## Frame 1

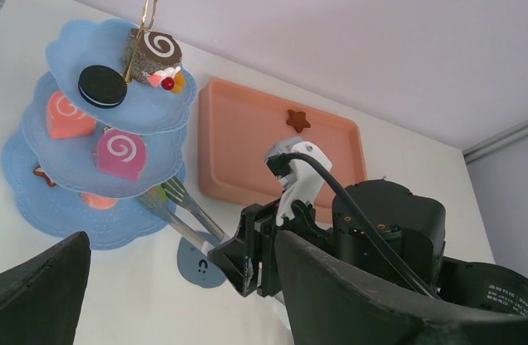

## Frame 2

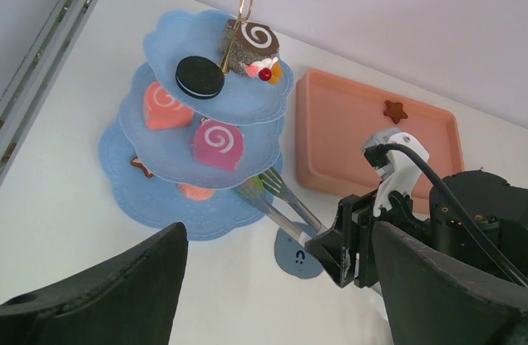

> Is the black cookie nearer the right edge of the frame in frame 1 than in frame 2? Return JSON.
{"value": "no"}
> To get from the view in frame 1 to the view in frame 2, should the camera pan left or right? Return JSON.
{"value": "left"}
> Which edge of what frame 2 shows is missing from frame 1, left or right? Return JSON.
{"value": "left"}
